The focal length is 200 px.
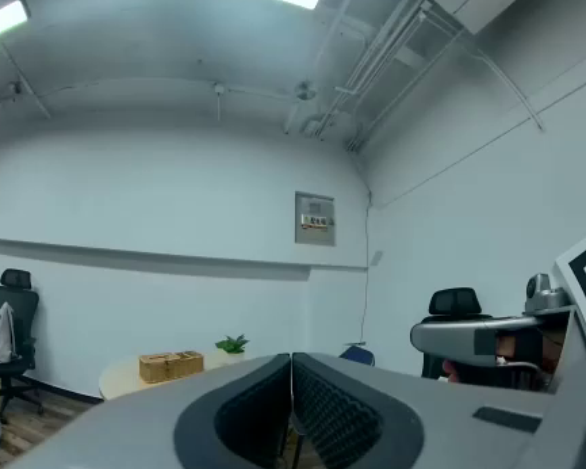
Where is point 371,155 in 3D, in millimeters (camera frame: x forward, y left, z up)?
(2423, -973, 996)

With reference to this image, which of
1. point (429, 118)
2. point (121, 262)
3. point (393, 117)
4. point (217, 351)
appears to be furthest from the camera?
point (393, 117)

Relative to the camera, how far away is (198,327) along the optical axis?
157.0 centimetres

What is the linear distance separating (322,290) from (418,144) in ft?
5.69

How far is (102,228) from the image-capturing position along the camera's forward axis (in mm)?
1401

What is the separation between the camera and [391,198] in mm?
2071

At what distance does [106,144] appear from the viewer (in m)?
1.59

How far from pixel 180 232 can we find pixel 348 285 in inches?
67.45

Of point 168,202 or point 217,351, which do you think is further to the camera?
point 168,202

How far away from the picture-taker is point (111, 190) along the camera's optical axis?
1.51 meters

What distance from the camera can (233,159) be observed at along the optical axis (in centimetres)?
201.3

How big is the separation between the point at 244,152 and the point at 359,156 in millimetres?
1507

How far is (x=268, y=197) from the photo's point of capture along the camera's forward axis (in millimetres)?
2022

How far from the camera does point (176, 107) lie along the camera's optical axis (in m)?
1.93

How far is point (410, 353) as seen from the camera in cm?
151.3

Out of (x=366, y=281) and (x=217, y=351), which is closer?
(x=217, y=351)

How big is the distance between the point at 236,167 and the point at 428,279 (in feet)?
6.77

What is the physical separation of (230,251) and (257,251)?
0.795ft

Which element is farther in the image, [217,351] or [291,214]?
[291,214]

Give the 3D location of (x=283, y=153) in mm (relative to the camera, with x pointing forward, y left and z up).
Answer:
(2241, 101, 907)

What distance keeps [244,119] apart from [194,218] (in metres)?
1.33

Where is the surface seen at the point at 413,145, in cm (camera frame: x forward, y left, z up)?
(183.4, -119.5, 90.2)

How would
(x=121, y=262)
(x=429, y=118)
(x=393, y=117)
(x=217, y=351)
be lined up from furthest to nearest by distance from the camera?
(x=393, y=117)
(x=429, y=118)
(x=121, y=262)
(x=217, y=351)
